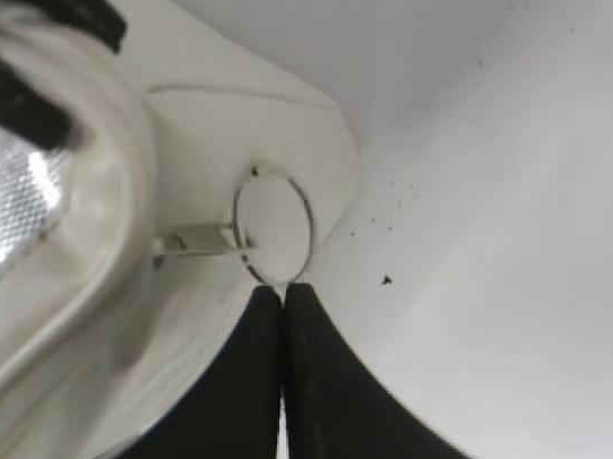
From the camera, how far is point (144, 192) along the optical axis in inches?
3.26

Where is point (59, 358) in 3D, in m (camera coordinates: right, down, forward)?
(-0.044, 0.023, 0.098)

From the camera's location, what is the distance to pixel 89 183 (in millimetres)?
84

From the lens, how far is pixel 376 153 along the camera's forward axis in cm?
19.9

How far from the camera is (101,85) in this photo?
77 millimetres

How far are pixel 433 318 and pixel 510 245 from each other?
1.40 inches

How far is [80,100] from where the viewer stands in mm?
76

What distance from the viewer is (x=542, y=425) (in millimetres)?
185

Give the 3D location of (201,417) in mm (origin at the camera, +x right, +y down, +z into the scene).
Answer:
(-14, 25, 73)

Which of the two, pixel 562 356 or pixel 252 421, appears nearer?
pixel 252 421

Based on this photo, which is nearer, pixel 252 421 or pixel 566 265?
pixel 252 421

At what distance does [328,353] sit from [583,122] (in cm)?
13.0

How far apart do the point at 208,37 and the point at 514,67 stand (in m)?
0.113

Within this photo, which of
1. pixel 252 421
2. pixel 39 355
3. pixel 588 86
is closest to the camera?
pixel 252 421

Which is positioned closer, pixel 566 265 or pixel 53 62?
pixel 53 62

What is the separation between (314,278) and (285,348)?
0.360 feet

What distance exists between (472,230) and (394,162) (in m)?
0.035

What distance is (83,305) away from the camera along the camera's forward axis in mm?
90

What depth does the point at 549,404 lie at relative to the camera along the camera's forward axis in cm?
18.4

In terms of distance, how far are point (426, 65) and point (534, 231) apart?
66 mm

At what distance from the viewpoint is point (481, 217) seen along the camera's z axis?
18.8 cm

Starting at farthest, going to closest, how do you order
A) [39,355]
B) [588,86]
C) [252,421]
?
1. [588,86]
2. [39,355]
3. [252,421]

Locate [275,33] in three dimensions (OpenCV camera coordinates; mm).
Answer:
(-12, -75, 210)
